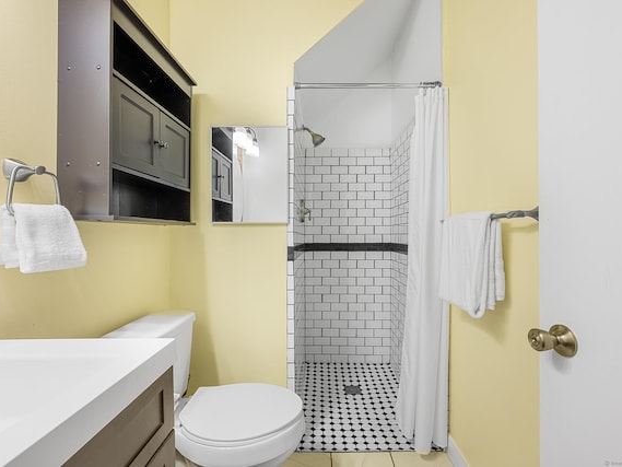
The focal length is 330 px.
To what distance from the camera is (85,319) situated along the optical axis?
129 cm

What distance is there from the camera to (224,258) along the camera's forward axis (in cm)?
192

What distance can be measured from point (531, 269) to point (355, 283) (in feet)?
6.16

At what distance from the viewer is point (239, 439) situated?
118cm

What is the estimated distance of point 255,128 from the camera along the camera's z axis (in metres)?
1.86

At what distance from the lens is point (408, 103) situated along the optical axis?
2.28 metres

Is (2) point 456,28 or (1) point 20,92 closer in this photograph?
(1) point 20,92

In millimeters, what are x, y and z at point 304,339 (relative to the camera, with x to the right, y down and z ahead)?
(-54, 887, 2739)

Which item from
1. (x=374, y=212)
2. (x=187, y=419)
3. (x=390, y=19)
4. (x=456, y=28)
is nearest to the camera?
(x=187, y=419)

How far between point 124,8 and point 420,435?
2300 mm

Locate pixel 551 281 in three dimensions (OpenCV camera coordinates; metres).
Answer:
(0.54, 0.11, 0.73)

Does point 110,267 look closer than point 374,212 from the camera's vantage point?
Yes

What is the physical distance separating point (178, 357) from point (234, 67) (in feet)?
5.27

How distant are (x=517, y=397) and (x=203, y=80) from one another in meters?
2.13

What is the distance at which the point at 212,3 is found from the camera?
1897mm

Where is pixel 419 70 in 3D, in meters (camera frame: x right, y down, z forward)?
(0.69, -1.04, 2.09)

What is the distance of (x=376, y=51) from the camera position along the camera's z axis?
2.57m

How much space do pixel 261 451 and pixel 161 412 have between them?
515mm

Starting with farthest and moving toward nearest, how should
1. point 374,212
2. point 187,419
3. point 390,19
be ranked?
point 374,212, point 390,19, point 187,419

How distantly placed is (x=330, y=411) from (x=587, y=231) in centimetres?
192

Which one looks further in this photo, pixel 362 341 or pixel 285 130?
pixel 362 341

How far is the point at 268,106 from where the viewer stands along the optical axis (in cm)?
190

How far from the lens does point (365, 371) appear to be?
2738 millimetres
